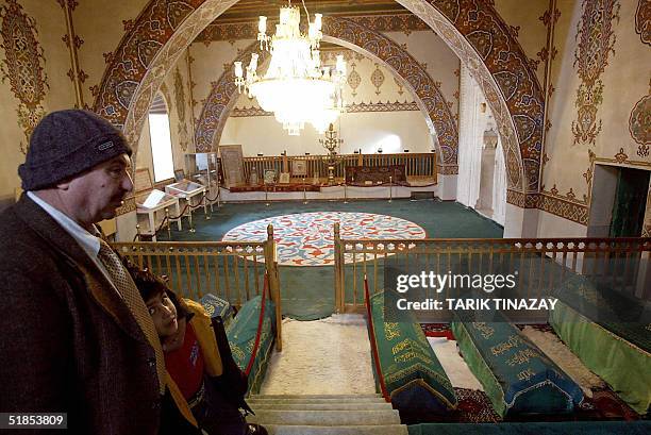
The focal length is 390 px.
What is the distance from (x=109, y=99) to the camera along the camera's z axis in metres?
5.88

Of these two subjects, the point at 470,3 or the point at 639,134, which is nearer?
the point at 639,134

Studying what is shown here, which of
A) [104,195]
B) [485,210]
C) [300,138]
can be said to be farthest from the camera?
[300,138]

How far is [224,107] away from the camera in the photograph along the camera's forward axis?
37.3ft

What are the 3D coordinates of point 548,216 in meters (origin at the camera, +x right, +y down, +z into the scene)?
(3.44, -0.02, 6.00)

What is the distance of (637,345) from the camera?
9.53ft

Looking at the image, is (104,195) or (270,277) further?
(270,277)

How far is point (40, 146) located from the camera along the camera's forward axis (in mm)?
894

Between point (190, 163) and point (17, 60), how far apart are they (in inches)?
251

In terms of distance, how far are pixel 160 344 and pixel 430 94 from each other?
1104 centimetres

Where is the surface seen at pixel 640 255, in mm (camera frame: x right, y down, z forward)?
(3263, 396, 4027)

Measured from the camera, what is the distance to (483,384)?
3.06 m

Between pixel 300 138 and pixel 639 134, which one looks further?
pixel 300 138

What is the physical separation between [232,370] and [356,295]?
341 centimetres

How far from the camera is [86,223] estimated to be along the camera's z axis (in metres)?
0.98

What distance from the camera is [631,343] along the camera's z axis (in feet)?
9.66

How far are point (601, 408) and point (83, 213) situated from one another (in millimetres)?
3494

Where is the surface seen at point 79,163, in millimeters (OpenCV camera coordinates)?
(-572, -126, 904)

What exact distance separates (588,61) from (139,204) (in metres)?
7.71

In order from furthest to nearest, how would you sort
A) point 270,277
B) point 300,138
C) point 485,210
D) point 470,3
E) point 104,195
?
point 300,138 > point 485,210 > point 470,3 > point 270,277 > point 104,195

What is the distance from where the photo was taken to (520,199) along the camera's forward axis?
637cm

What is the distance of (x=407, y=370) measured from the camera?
2.59m

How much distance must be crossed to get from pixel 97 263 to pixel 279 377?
2.85m
